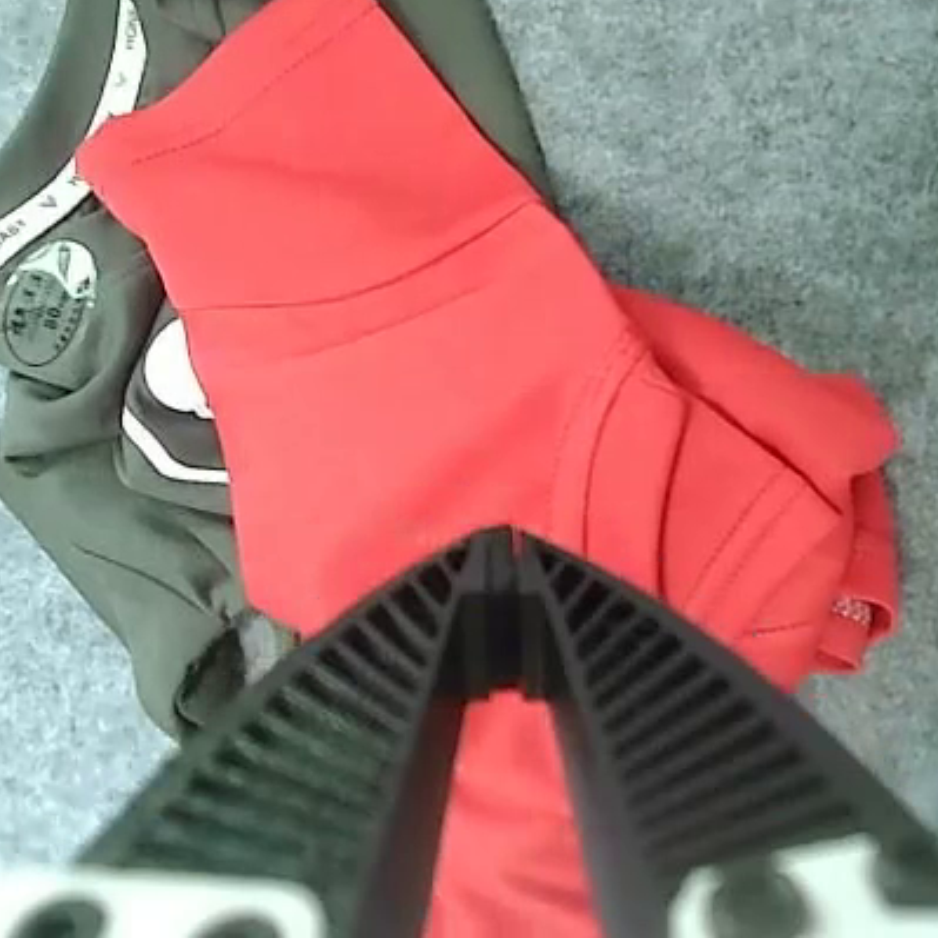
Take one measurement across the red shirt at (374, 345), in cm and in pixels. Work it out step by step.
True size ~ 23.6 cm
Endpoints: (106, 125), (790, 685)
Apparent size = sqrt((790 - 106)**2 + (685 - 125)**2) = 884 px
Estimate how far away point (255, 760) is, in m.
0.091
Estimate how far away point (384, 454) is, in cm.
24.2
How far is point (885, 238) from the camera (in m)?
0.284
